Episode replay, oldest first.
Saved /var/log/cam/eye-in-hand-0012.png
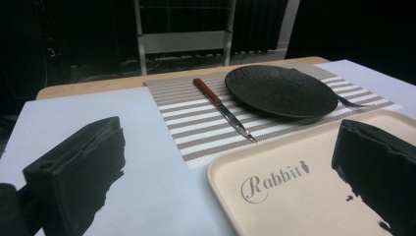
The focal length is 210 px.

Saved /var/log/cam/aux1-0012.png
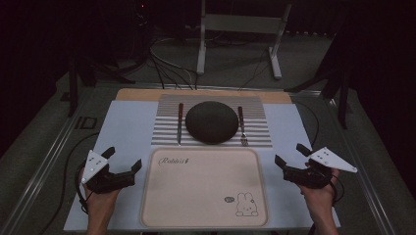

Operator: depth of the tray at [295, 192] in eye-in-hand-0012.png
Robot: Roughly 23.3 centimeters
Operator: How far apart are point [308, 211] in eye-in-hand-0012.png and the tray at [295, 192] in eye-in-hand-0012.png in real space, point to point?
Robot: Roughly 2.3 centimeters
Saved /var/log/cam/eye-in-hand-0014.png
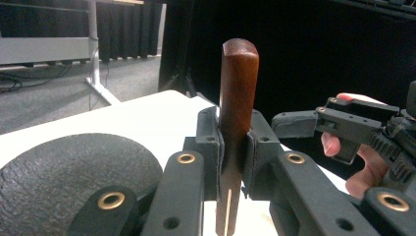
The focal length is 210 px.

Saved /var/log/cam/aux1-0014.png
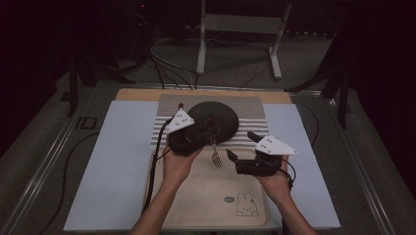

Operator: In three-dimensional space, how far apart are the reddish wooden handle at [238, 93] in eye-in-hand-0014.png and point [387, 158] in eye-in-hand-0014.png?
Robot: Roughly 15.6 centimeters
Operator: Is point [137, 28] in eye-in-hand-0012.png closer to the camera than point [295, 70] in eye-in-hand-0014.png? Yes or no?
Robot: No
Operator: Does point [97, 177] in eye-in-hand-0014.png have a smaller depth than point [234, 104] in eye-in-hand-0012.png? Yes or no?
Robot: Yes
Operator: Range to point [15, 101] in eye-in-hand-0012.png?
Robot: Roughly 115.0 centimeters
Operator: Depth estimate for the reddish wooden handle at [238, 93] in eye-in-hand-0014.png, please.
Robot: Roughly 7.8 centimeters
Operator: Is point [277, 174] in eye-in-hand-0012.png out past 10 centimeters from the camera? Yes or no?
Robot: Yes
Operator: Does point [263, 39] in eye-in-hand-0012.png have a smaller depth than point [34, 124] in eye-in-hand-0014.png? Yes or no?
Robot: No
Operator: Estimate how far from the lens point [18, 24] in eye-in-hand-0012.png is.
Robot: Roughly 105.0 centimeters
